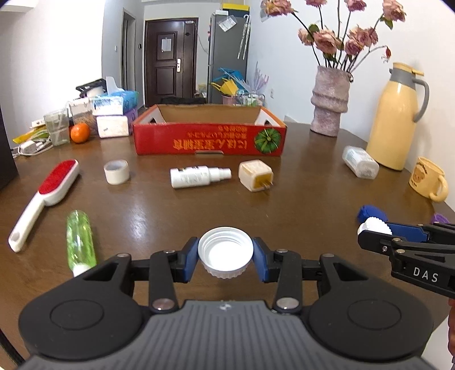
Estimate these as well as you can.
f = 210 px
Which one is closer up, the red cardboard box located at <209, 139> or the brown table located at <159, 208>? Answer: The brown table is closest.
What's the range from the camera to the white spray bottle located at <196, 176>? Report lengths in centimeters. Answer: It's roughly 33.0 cm from the lens.
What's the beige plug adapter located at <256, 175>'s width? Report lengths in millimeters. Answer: Probably around 58 mm.
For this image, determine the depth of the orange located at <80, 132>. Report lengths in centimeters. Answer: About 49.3 cm from the camera.
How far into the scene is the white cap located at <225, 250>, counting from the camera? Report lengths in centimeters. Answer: It's 13.6 cm away.
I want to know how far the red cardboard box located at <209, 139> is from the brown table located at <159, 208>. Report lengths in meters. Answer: Best guess: 0.202 m.
